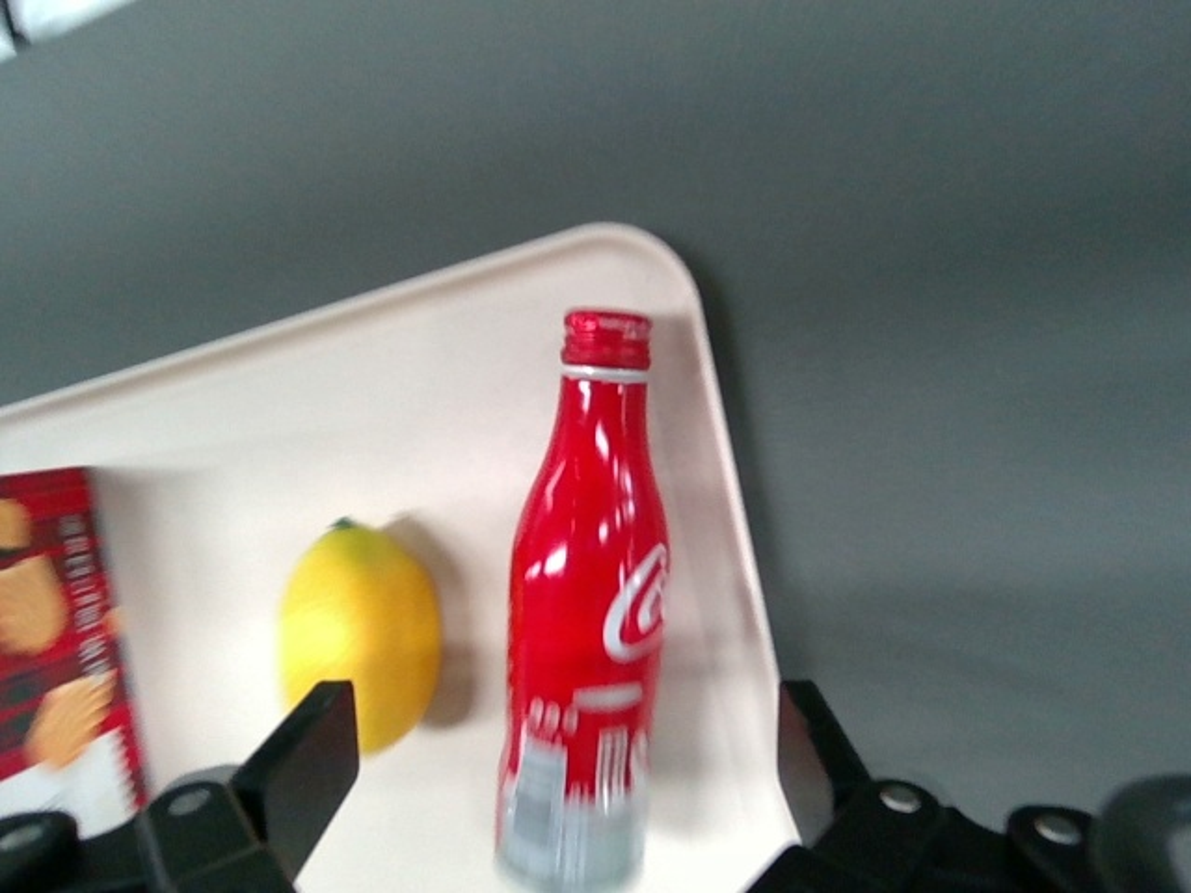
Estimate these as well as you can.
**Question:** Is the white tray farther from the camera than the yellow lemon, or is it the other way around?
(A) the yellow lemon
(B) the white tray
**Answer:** (B) the white tray

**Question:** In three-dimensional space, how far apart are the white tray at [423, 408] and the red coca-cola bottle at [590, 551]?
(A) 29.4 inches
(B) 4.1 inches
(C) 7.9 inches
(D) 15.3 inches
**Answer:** (B) 4.1 inches

